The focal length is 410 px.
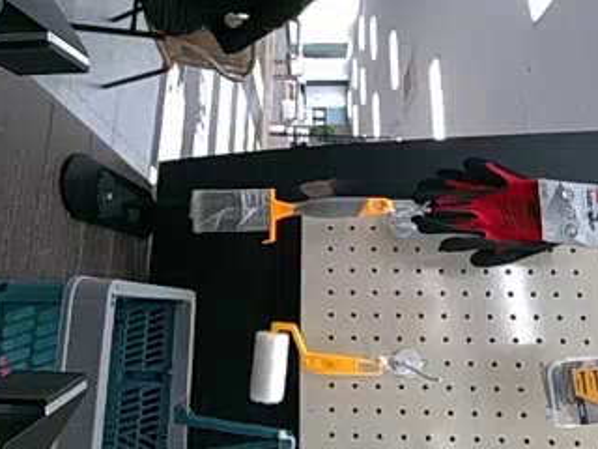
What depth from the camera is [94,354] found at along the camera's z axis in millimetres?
248

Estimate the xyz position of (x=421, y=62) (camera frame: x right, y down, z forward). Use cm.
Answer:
(101.9, -135.5, 340.3)

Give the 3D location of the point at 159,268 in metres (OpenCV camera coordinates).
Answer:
(-0.242, 0.076, 0.693)

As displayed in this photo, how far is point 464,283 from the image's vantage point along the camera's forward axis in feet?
1.759

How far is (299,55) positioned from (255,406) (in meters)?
4.224

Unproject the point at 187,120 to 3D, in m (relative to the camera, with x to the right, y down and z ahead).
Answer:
(-0.779, -0.725, 2.790)

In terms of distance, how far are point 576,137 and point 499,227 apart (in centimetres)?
28.0

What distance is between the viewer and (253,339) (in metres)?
0.643

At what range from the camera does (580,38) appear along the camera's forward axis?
249.0 centimetres

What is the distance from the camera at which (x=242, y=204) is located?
477 millimetres

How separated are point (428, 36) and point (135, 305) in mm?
3538

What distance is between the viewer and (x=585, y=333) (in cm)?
51.7

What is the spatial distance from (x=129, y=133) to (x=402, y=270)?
1913mm

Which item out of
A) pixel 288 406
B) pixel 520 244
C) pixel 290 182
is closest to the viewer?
pixel 520 244

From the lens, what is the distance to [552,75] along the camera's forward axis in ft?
8.270

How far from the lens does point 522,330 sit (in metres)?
0.521

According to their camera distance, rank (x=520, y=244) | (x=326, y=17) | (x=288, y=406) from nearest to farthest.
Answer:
(x=520, y=244)
(x=288, y=406)
(x=326, y=17)

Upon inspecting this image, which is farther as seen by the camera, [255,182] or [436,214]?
[255,182]

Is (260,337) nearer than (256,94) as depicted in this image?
Yes

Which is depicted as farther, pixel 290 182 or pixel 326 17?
pixel 326 17

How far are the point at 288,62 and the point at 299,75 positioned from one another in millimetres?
200

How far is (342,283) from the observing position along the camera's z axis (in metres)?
0.541

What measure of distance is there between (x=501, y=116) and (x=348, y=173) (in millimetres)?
2452
